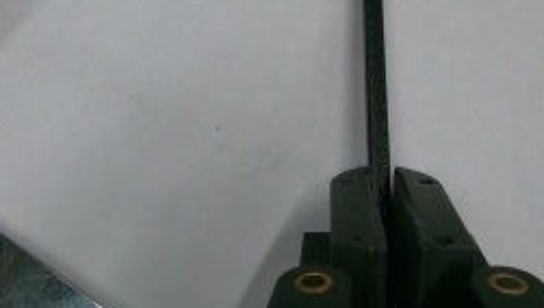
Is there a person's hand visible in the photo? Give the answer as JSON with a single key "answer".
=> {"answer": "no"}
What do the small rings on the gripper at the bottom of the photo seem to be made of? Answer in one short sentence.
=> They seem to be made of a brass-coloured metal.
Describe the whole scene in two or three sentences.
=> A black two-fingered gripper reaches in from the bottom right, with a thin, dark, stick-like object extending upward from between its fingers. Most of the background is a plain, pale surface with a tiny dark speck on it. A dark, shiny, mottled area shows in the bottom-left corner.
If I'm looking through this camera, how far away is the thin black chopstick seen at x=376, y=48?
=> 12.9 cm.
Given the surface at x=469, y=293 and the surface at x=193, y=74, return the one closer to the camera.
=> The surface at x=469, y=293.
